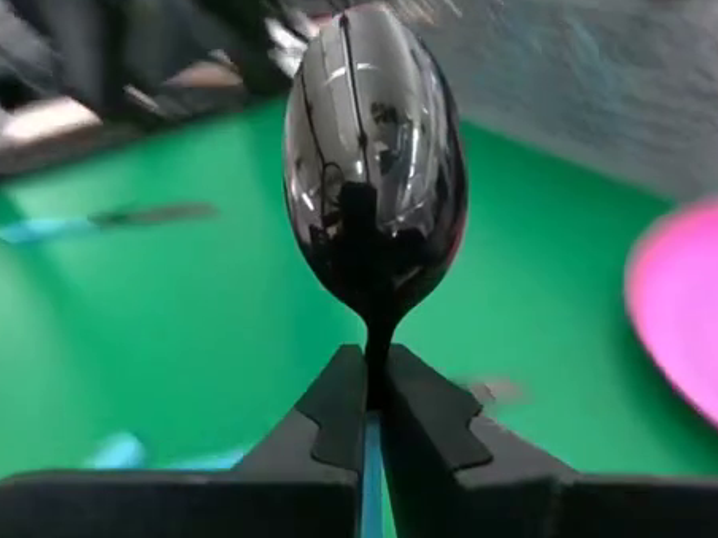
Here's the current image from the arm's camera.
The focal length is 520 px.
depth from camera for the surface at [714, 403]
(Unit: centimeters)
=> 26.8 centimeters
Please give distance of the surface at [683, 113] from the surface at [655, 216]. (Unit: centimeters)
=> 7.2 centimeters
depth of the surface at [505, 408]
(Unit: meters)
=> 0.299 meters
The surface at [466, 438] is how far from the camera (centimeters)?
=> 6.7 centimeters
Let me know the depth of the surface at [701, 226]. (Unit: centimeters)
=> 33.7 centimeters
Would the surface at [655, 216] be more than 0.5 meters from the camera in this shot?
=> no
